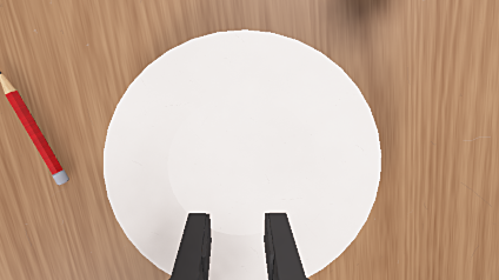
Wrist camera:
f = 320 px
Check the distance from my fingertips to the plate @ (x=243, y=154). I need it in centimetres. 11.9 centimetres
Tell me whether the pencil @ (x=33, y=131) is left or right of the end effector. Left
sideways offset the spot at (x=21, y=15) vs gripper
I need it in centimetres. 16.5 centimetres left
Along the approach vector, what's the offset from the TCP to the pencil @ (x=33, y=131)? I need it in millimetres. 115 millimetres
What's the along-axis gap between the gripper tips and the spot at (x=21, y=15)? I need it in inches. 5.7 inches
